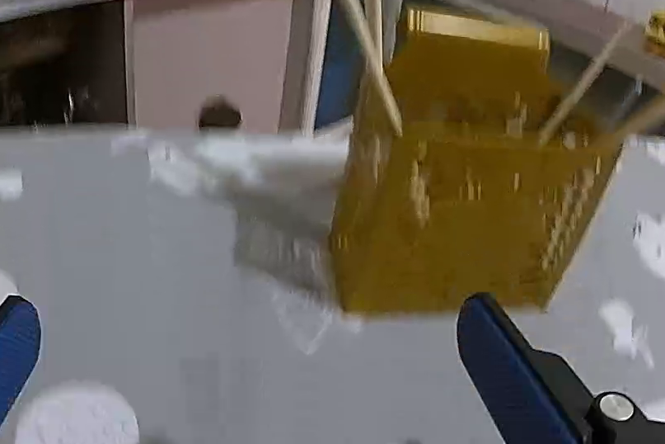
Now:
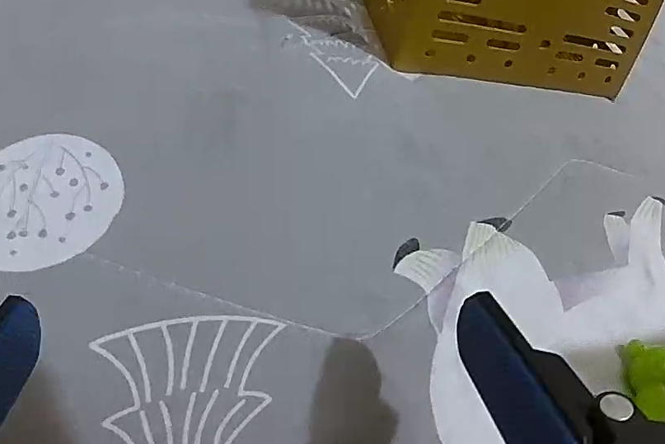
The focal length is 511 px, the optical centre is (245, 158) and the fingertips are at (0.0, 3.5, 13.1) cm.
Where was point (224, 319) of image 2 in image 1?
out of view
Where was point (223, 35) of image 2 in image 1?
[212, 293]
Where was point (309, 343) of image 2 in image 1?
out of view
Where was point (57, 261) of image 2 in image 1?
out of view
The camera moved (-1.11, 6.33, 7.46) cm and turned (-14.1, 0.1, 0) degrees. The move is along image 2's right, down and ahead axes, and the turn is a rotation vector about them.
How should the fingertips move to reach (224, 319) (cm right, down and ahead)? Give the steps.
Same point in image 1: out of view, so can't triangulate
Depth ≈ 14.0 cm
Right of the camera ≈ -0.6 cm
Down from the camera ≈ 4.6 cm
From the fingertips = (right, down, depth) - fingertips = (-0.6, 4.6, 14.0) - (0.0, 3.5, 13.1) = (-0.6, 1.1, 0.9) cm
Would closing now pinch that exact spot? maybe
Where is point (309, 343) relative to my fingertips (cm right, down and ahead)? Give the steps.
Same point in image 1: out of view, so can't triangulate
Depth ≈ 13.7 cm
Right of the camera ≈ 1.8 cm
Down from the camera ≈ 5.2 cm
From the fingertips = (right, down, depth) - fingertips = (1.8, 5.2, 13.7) - (0.0, 3.5, 13.1) = (1.8, 1.7, 0.6) cm
Would closing now pinch that exact spot? no
